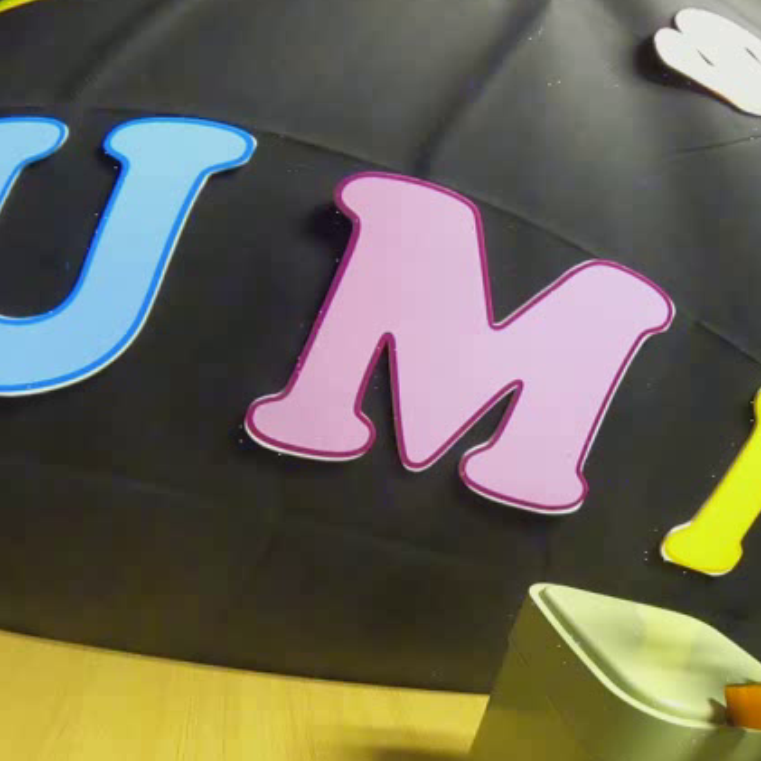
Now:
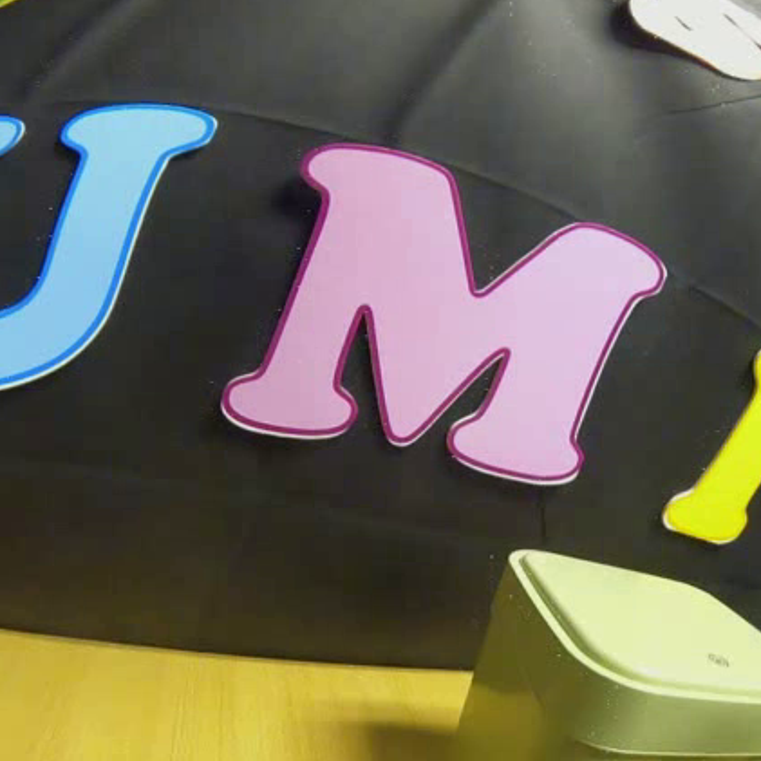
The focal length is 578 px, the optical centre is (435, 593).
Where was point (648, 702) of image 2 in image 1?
[667, 729]
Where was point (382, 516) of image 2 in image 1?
[393, 538]
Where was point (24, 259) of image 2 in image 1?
[62, 265]
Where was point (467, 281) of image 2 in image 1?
[486, 313]
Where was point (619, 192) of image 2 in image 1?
[633, 227]
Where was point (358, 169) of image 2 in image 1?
[389, 198]
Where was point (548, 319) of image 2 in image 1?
[561, 352]
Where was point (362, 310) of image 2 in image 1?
[385, 337]
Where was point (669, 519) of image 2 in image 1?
[667, 550]
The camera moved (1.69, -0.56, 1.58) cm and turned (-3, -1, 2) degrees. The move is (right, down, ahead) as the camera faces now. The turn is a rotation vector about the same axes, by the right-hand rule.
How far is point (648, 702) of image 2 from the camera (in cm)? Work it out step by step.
Same point in image 1: (667, 729)
Lens distortion: too large to triangulate
Depth ~ 27.3 cm
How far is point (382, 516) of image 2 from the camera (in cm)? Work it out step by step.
Same point in image 1: (393, 538)
Lens distortion: too large to triangulate
Depth ~ 54.2 cm
